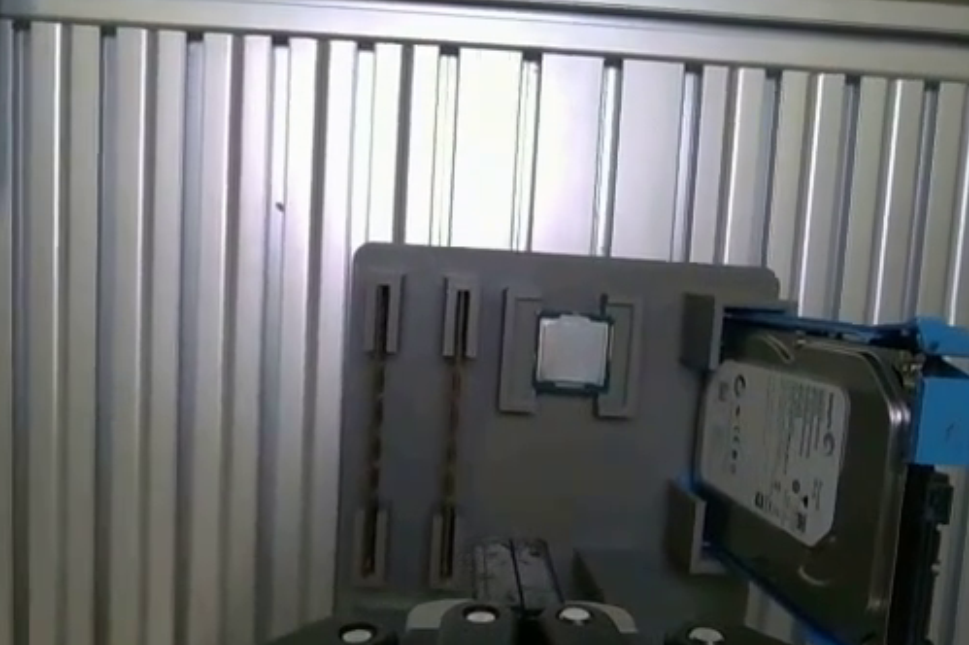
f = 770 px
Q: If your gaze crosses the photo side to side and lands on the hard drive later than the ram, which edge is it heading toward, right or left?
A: right
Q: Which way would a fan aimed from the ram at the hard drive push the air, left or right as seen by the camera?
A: right
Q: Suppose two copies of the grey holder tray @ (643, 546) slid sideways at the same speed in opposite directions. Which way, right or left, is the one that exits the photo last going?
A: left
